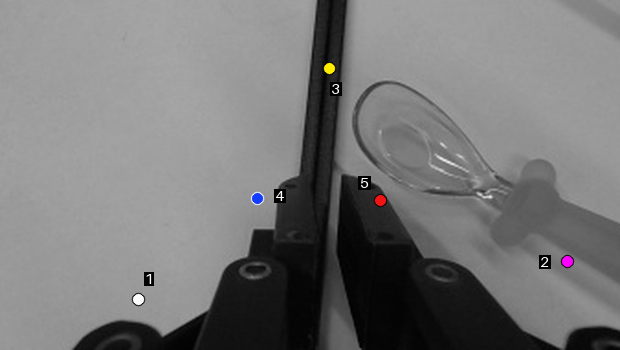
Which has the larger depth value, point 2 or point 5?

point 2

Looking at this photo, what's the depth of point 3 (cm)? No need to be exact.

14 cm

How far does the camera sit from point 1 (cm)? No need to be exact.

11 cm

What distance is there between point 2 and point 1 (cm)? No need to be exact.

12 cm

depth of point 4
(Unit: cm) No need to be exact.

12 cm

